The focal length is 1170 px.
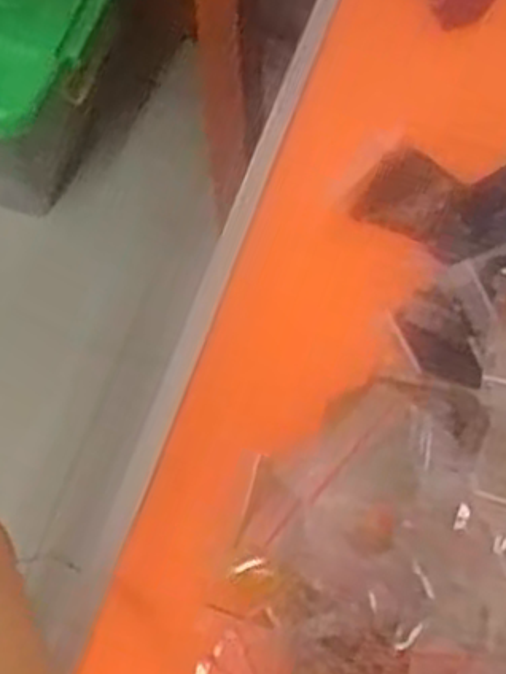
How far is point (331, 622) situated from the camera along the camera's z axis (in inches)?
21.92

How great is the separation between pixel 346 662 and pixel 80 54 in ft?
3.227

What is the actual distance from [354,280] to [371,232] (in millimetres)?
30

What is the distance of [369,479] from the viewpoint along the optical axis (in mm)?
560

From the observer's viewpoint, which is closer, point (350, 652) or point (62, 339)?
point (350, 652)

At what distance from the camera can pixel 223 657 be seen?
0.564 m

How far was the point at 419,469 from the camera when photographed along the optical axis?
555 mm

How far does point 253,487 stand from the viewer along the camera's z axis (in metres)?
0.595

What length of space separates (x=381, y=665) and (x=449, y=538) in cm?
6.6

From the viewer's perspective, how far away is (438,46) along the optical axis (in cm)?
81.8

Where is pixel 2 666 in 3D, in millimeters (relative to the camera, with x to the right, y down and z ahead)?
(-68, 90, 335)

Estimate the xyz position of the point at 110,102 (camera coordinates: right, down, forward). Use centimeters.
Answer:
(-17.6, -29.0, 143.6)

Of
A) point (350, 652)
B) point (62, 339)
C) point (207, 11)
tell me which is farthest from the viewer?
point (62, 339)

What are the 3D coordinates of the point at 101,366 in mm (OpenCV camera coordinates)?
(-188, 35, 1481)

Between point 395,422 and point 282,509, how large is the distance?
0.069m

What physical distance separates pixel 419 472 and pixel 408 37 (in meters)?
0.389

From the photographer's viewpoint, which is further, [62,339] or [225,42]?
[62,339]

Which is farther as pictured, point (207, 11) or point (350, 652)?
point (207, 11)

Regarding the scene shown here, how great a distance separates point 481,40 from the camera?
808mm

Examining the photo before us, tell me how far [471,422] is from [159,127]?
914 millimetres

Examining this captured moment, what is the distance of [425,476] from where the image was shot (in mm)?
551

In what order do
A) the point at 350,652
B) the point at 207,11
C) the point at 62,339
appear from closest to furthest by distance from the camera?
the point at 350,652, the point at 207,11, the point at 62,339

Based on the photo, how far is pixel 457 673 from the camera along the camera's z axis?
21.21 inches
